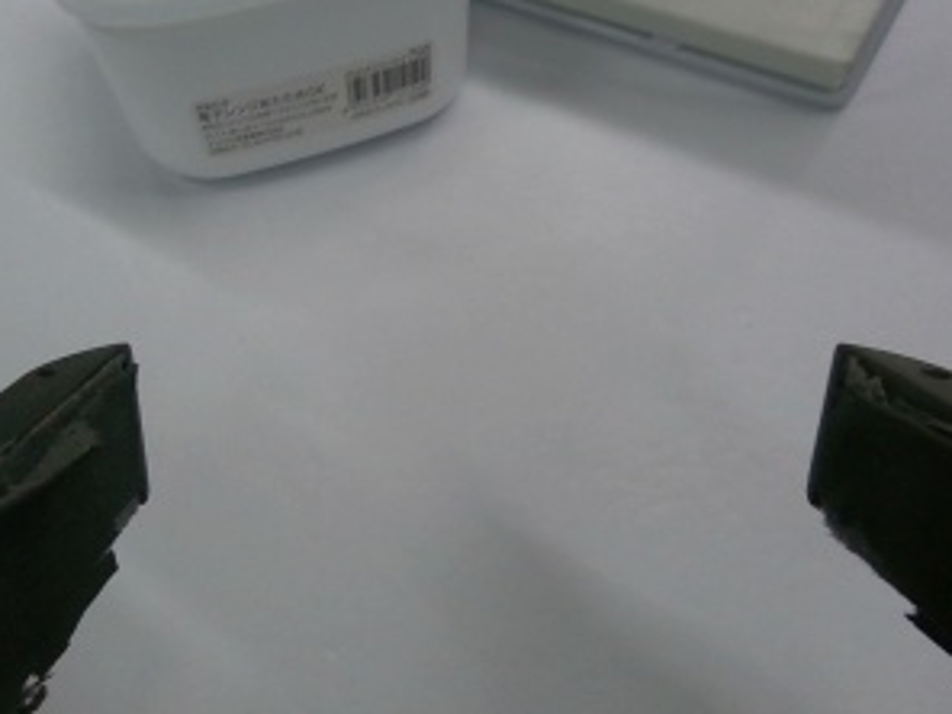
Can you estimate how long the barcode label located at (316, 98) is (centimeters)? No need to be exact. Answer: 7 centimeters.
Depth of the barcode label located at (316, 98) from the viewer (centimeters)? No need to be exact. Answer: 20 centimeters, roughly.
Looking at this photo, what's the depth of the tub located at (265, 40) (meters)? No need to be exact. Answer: Its depth is about 0.18 meters.
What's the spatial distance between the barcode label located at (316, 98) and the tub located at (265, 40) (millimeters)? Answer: About 24 millimeters, straight-line.
